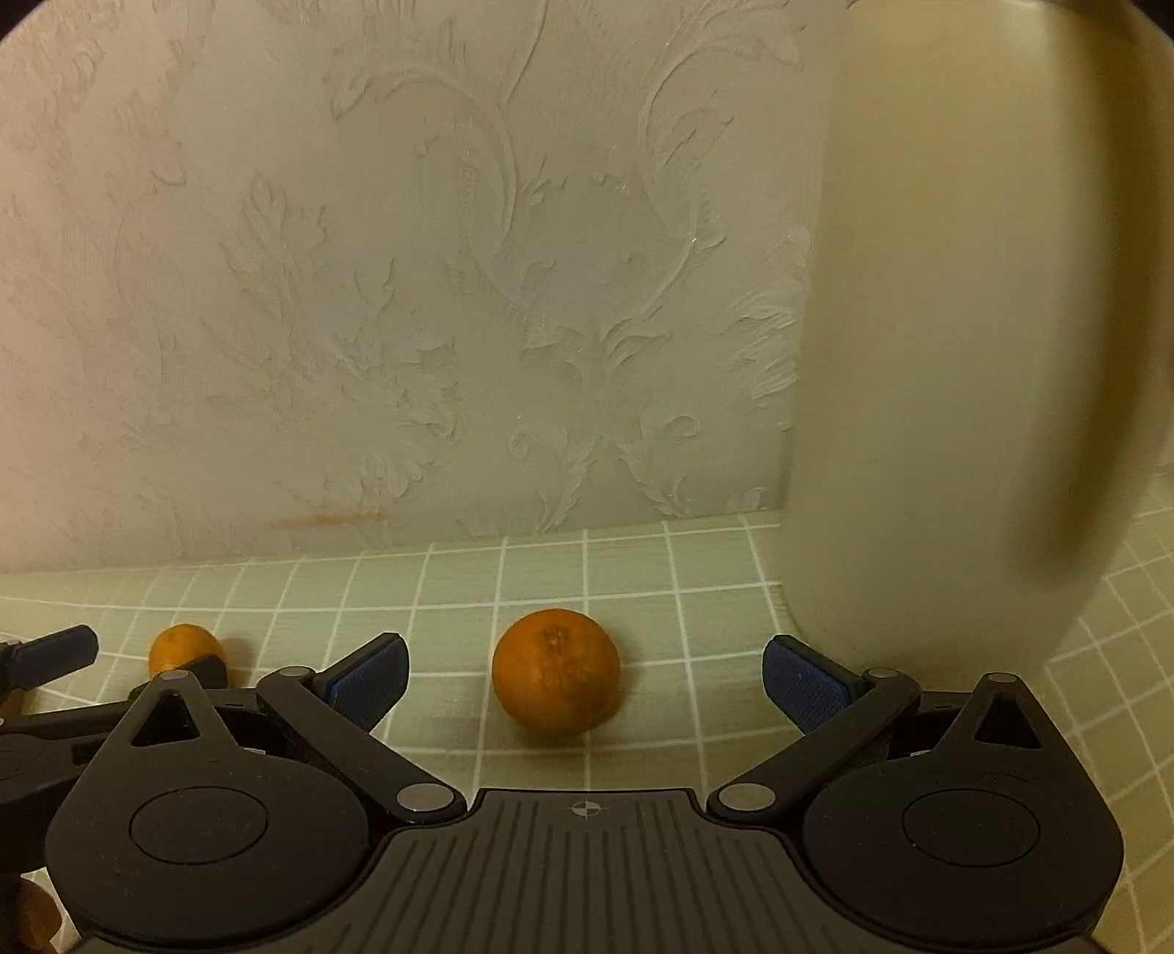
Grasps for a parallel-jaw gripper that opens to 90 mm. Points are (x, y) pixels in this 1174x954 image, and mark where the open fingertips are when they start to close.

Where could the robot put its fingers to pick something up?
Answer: [[470, 713], [650, 669]]

